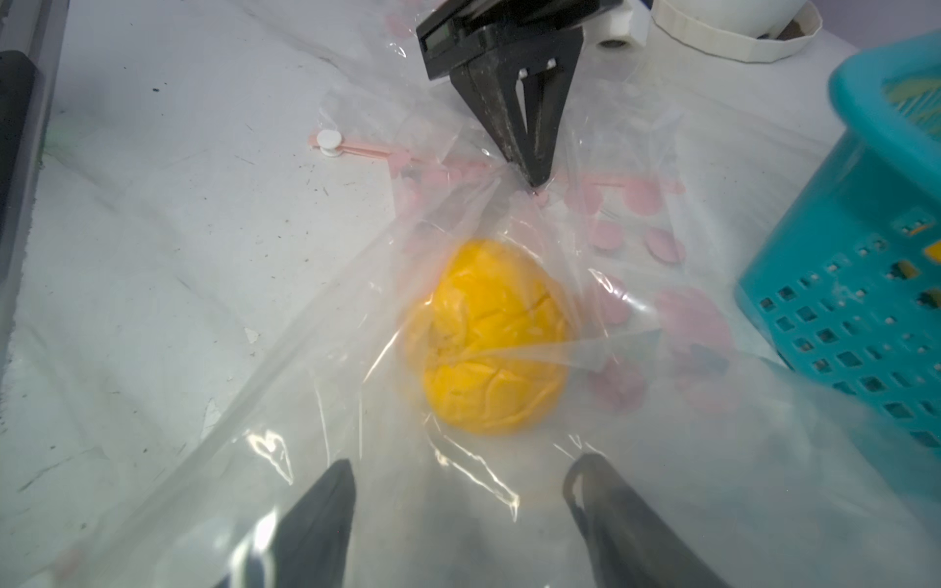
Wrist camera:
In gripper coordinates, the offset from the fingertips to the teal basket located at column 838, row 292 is 15.1cm to the right, 2.6cm up and 5.8cm forward.
